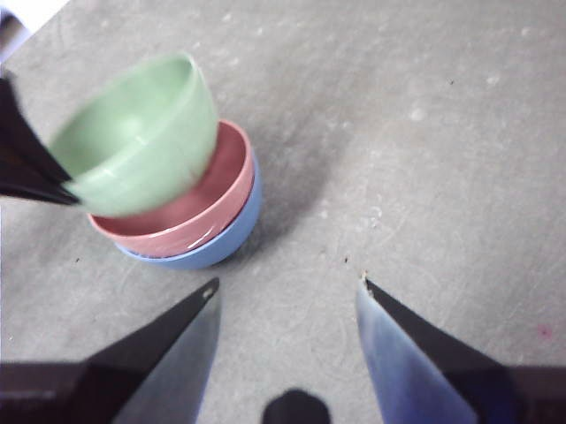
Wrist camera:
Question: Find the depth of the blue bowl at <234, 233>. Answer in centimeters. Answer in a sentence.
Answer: It's about 32.9 cm away.

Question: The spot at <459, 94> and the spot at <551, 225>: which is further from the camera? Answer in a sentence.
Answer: It's the spot at <459, 94>.

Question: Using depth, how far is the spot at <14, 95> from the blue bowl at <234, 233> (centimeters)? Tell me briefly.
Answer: Roughly 17.6 cm in a straight line.

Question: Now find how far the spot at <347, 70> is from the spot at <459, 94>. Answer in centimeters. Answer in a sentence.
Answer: It's about 14.3 cm.

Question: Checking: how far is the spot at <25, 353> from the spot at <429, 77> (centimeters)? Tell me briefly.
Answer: About 52.7 cm.

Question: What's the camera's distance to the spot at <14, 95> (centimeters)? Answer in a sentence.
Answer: The spot at <14, 95> sits about 25.6 cm away.

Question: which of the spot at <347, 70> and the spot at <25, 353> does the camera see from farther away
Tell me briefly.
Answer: The spot at <347, 70>, by depth.

